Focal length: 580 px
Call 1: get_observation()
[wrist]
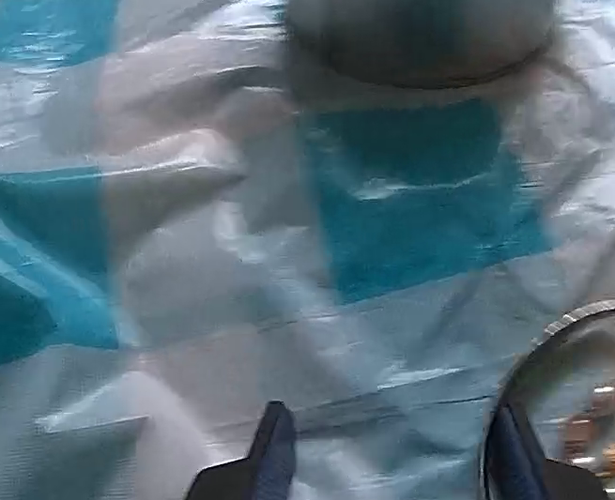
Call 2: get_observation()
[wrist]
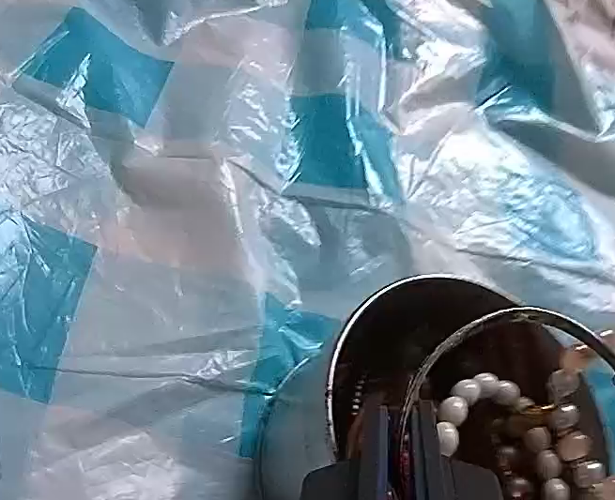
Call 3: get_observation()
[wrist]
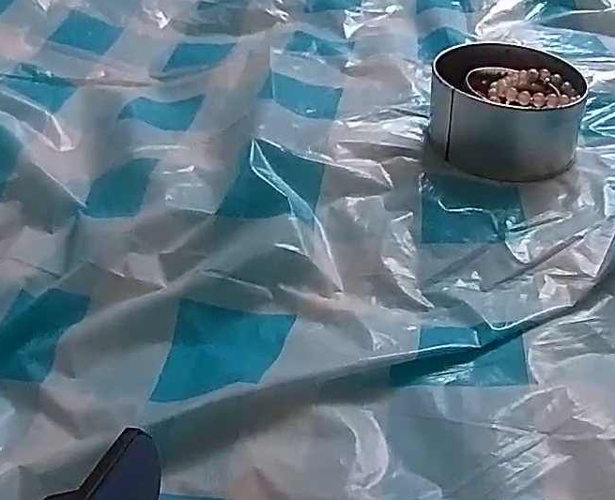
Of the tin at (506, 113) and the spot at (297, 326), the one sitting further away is the tin at (506, 113).
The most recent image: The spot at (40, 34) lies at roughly 45.4 cm from the camera.
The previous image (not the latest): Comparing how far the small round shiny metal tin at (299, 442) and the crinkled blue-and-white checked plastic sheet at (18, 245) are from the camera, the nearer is the small round shiny metal tin.
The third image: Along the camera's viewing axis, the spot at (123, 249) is 29.0 cm out.
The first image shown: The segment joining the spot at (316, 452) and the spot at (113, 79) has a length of 13.0 cm.
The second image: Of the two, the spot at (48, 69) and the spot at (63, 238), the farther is the spot at (48, 69).
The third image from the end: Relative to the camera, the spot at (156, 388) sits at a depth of 13.3 cm.
